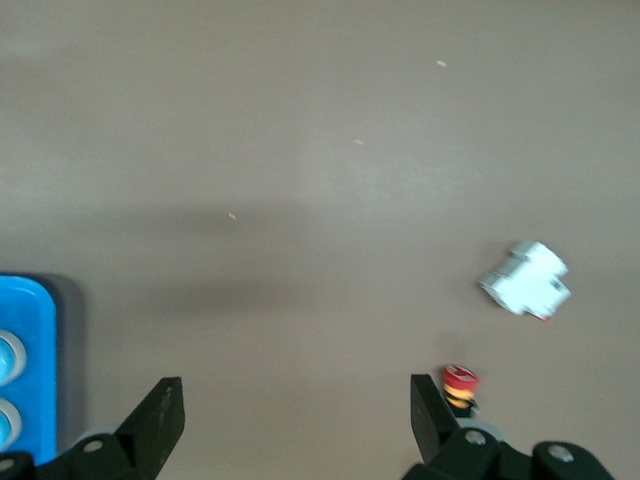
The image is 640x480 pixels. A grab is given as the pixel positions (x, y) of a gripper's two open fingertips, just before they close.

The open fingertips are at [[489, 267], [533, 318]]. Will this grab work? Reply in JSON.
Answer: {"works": true}

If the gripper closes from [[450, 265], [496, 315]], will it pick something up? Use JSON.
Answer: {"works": false, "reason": "slips"}

